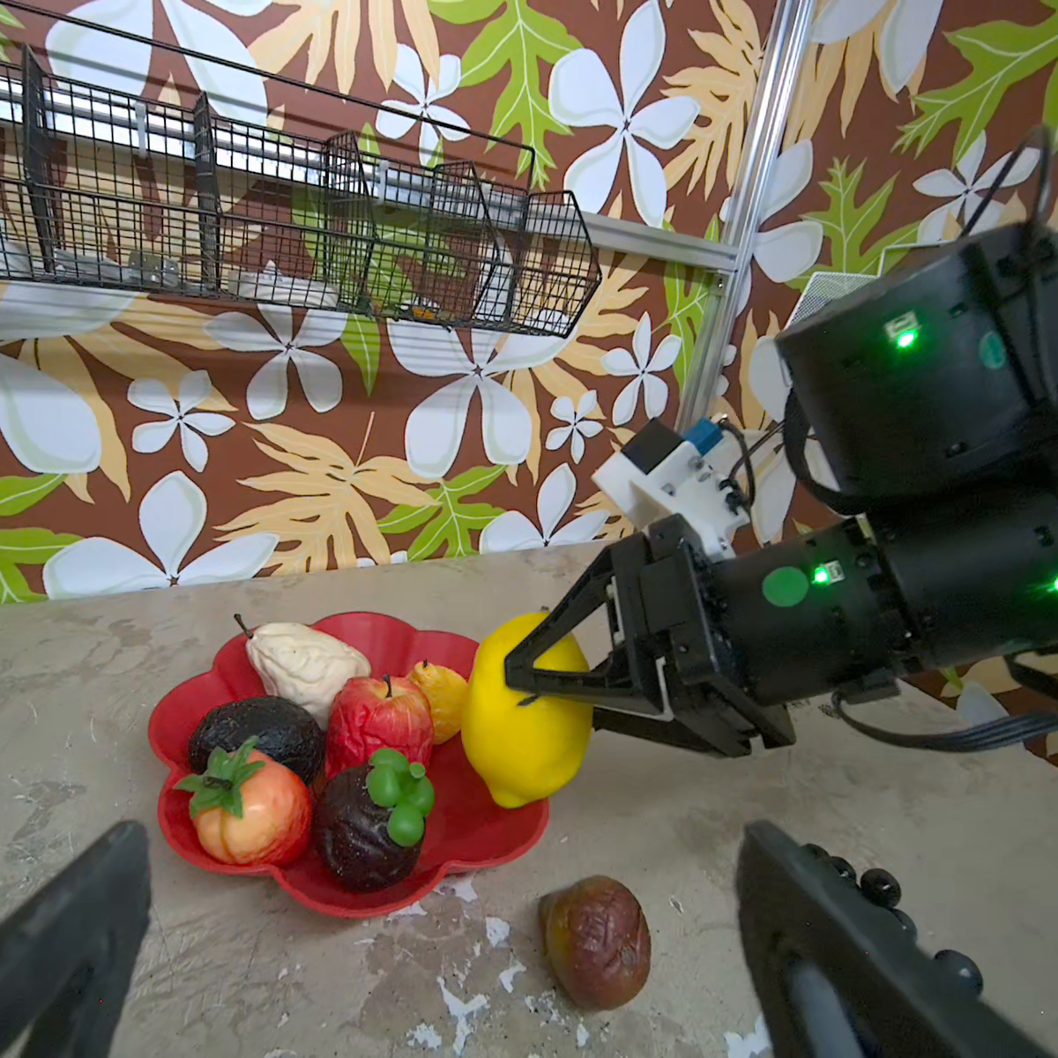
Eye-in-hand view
Turn the photo upside down with a half-turn. Is the dark purple fruit at (368, 861) then to the right or left of the brown pear-shaped fruit at (597, 942)? Answer: right
If the robot kept only the right half of the image, would the dark purple fruit at (368, 861) still be visible? Answer: no
